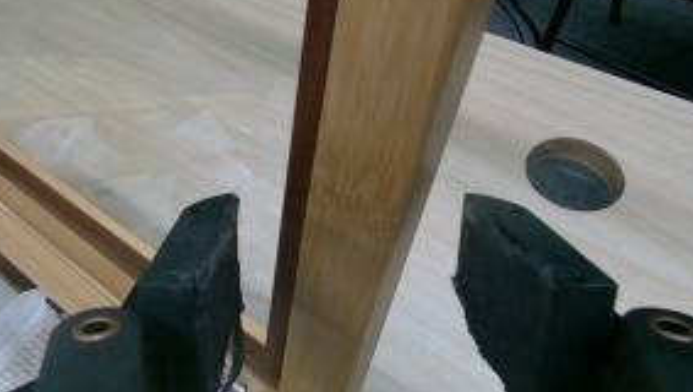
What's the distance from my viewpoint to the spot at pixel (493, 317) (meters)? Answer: 0.089 meters
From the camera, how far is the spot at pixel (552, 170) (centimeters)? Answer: 30.3 centimeters
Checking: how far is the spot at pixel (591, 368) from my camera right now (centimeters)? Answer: 7.5 centimeters
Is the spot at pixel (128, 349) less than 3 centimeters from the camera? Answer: no
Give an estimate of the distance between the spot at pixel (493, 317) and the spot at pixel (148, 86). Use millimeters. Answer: 309 millimeters
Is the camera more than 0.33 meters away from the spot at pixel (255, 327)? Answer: no
